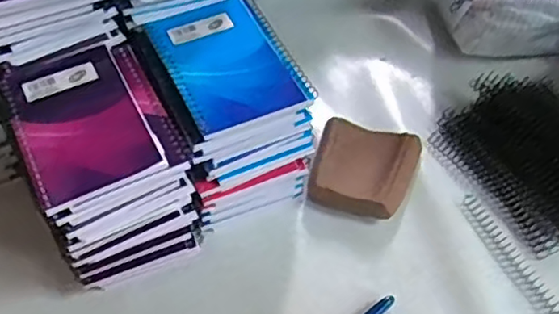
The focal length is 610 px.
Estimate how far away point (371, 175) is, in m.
0.529
